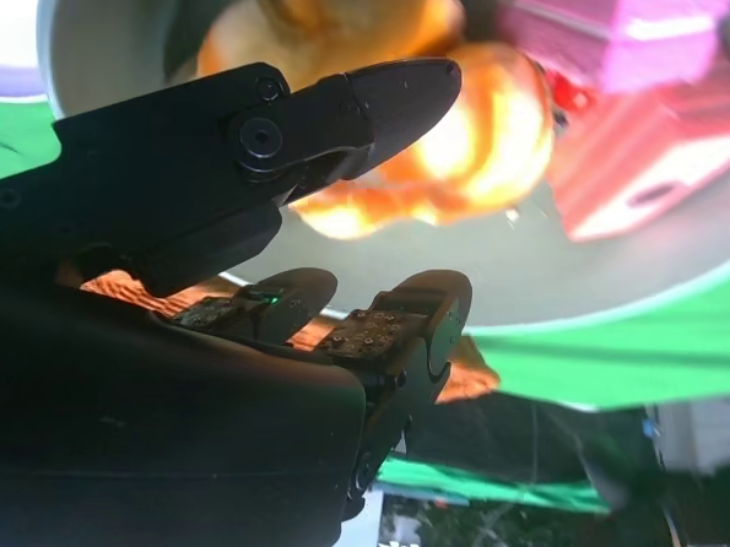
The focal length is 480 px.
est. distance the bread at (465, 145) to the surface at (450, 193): 18 millimeters
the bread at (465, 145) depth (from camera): 135 millimeters
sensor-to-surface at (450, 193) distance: 150 millimeters
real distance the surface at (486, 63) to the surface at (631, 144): 47 millimeters
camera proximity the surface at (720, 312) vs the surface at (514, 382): the surface at (720, 312)
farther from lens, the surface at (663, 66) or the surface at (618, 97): the surface at (618, 97)
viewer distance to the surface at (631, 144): 132 millimeters
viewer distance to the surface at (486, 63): 127 millimeters
